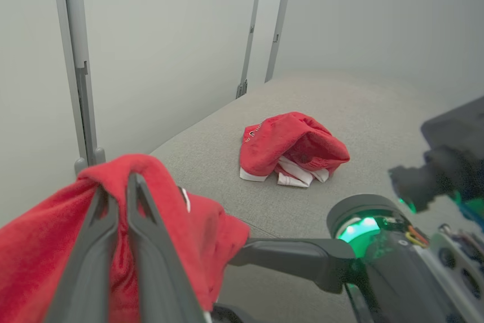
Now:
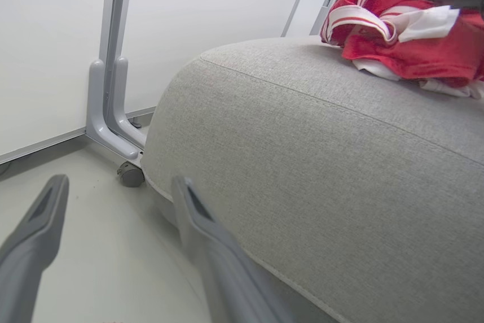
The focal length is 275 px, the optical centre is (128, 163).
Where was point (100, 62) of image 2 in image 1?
[81, 160]
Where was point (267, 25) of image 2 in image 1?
[226, 72]
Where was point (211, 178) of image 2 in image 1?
hidden
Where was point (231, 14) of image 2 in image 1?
[187, 81]
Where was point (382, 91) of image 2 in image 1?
[247, 192]
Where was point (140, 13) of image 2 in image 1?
[106, 115]
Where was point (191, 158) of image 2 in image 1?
hidden
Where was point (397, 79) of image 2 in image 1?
[262, 178]
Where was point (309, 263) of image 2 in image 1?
hidden
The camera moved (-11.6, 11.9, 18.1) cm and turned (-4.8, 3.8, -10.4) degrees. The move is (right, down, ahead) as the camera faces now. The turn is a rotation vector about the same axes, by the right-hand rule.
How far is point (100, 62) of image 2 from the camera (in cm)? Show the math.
In image 1: (81, 160)
Lens distortion: small
Without the rotation = (81, 160) rotated by (4.8, -3.8, 10.4) degrees = (65, 127)
Parallax in y = 127 − 62 = 65 px
Pixels from centre = 127 − 163 = -36 px
Depth = (focal length × move down − pixels from centre × move ahead) / parallax = (275 × 11.9 − (-36) × 18.1) / 65 = (3272.5 − (-651.6)) / 65 = 3924.1 / 65 = 60.4 cm
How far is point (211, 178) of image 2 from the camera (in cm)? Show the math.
In image 1: hidden, so can't triangulate
Estimated depth ≈ 38.2 cm
